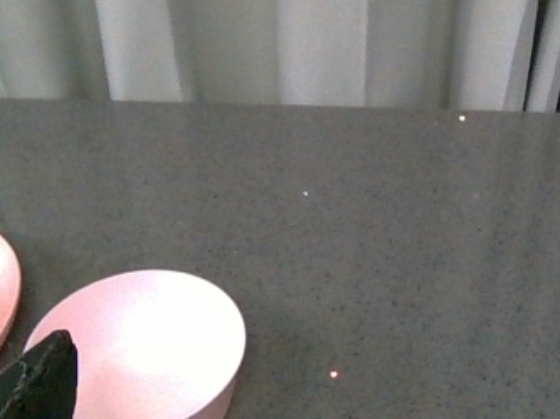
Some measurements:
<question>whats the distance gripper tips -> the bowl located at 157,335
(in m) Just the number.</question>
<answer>0.352</answer>
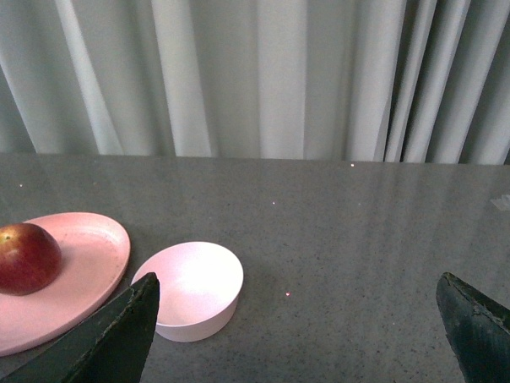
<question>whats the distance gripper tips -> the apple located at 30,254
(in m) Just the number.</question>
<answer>0.420</answer>
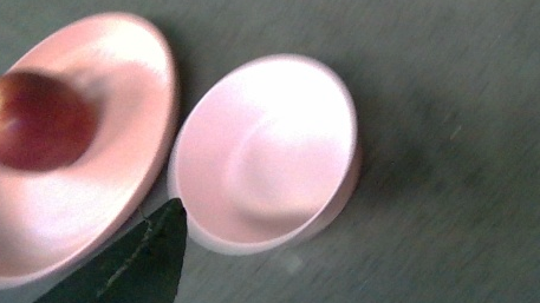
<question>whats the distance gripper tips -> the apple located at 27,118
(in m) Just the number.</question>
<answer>0.356</answer>
